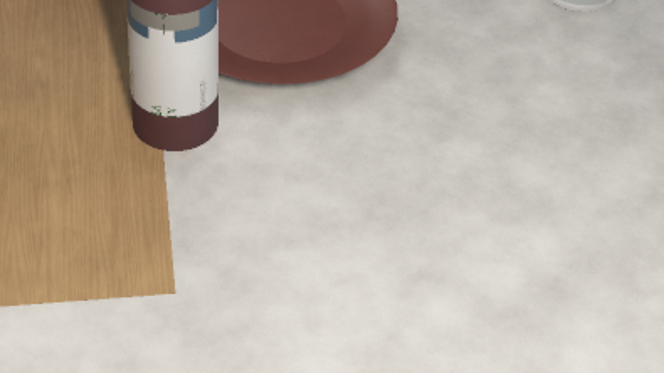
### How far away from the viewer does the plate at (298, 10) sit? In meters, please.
roughly 1.42 meters

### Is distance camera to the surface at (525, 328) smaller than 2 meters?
yes

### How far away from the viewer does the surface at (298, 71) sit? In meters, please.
roughly 1.34 meters

